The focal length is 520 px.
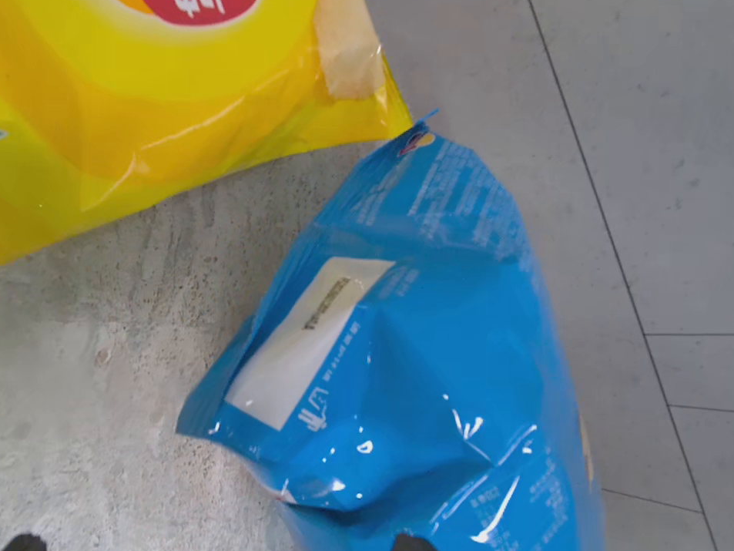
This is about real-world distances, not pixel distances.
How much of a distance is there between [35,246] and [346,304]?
3.24 inches

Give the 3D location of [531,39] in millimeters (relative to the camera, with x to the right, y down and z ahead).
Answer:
(70, -102, 268)

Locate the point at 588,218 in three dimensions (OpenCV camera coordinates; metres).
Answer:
(0.100, -0.026, 0.291)

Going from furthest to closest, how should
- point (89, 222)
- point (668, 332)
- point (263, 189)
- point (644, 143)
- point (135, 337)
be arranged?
point (668, 332)
point (644, 143)
point (263, 189)
point (135, 337)
point (89, 222)

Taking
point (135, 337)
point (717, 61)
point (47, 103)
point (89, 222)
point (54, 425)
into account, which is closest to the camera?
point (47, 103)

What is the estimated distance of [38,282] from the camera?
0.149m

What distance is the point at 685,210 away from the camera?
0.267 metres

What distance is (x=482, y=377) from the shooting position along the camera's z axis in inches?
5.88

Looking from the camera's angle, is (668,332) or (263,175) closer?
(263,175)

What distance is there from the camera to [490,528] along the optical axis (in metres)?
0.152

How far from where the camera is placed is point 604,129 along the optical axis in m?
0.270

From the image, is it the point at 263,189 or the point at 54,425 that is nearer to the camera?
the point at 54,425

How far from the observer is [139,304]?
172 millimetres

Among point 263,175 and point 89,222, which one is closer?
point 89,222

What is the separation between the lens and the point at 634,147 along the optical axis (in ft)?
0.874

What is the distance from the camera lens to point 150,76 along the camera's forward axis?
0.402ft

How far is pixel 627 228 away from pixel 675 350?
2.36 inches

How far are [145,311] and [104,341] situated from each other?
0.71 inches

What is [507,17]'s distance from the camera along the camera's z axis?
269 mm

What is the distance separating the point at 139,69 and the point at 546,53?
0.670ft

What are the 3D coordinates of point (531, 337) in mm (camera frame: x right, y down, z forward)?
(42, 16, 165)

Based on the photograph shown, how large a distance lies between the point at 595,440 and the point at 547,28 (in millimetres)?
212

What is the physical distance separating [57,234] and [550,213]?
0.808 feet
